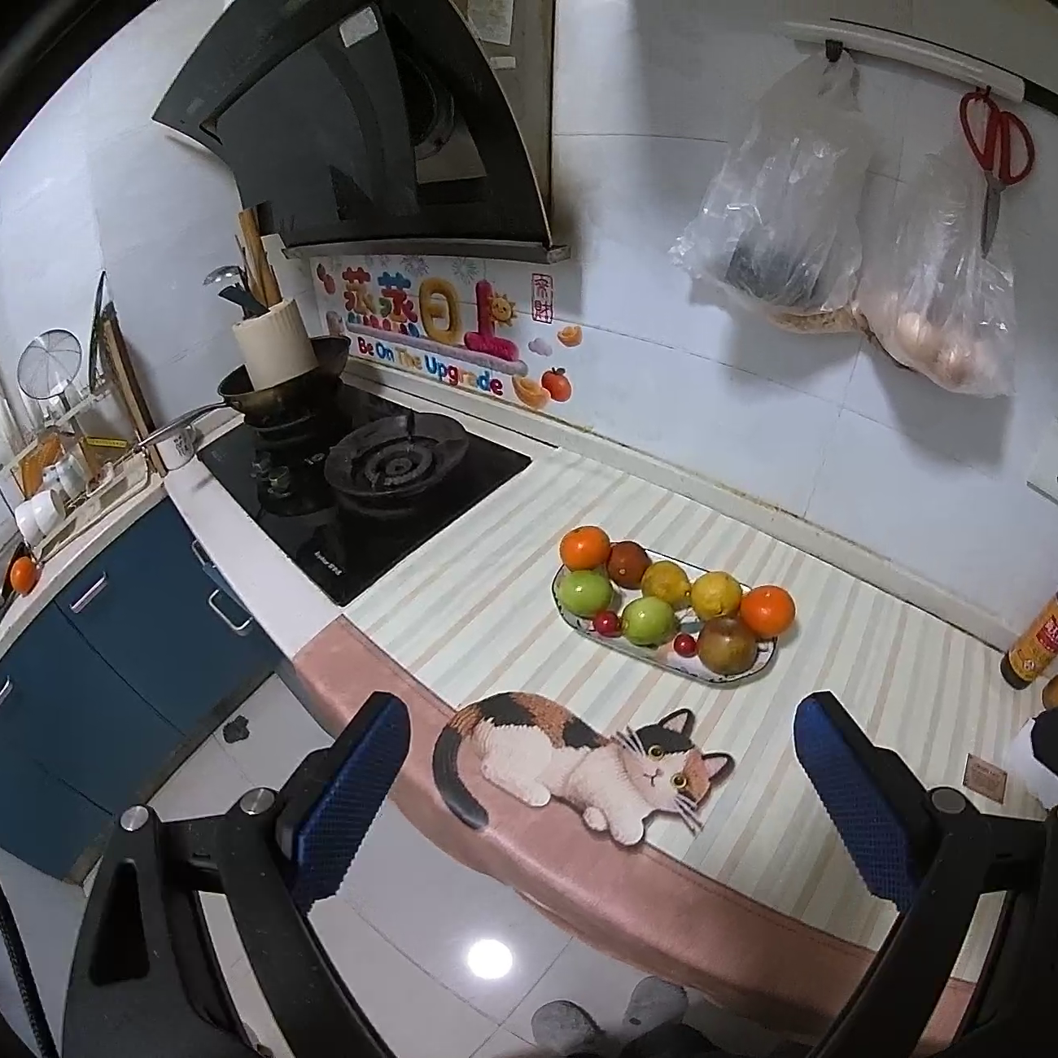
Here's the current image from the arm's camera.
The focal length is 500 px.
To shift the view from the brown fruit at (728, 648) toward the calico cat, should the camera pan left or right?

Left.

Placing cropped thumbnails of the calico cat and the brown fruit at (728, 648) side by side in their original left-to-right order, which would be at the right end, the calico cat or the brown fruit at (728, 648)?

The brown fruit.

